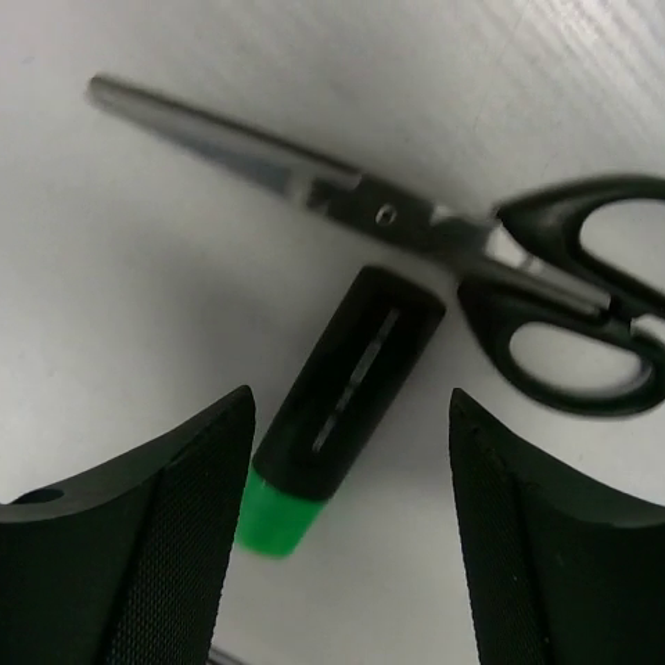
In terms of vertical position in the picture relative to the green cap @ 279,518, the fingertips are further up.
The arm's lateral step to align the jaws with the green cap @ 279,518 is 2.3 centimeters left.
